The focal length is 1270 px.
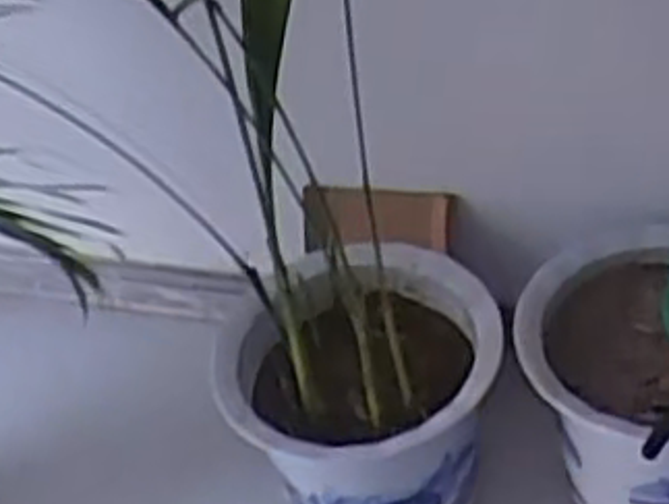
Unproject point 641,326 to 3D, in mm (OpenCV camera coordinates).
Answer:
(373, 91, 1529)

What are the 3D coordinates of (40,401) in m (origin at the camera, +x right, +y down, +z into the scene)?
(-0.397, 0.201, 1.751)

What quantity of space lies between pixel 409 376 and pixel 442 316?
0.129m

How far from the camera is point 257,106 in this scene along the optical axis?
3.691 ft

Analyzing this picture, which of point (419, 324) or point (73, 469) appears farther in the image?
point (73, 469)

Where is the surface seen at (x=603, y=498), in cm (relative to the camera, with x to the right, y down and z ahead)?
(33.6, 30.7, 158.3)

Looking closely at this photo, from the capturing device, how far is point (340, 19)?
4.774ft

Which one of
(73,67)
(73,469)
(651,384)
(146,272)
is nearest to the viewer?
(73,67)

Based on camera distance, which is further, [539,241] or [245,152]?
[539,241]

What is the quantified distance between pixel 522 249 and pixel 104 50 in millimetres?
945

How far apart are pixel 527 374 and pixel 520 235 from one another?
0.416 metres

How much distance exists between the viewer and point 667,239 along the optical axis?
5.154 ft

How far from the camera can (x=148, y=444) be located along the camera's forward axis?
1.787 metres

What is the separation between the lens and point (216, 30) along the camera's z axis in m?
1.030

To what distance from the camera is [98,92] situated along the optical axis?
1.196 meters

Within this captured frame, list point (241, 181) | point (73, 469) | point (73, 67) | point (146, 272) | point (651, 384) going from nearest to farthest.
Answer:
1. point (73, 67)
2. point (241, 181)
3. point (651, 384)
4. point (73, 469)
5. point (146, 272)

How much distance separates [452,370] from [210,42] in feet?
2.031

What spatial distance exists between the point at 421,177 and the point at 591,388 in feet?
1.379

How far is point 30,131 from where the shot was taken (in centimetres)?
140.6

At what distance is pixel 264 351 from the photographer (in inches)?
62.98

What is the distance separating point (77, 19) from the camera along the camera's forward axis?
1060mm

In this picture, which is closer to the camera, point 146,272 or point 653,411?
point 653,411

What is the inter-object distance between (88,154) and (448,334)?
1.598ft
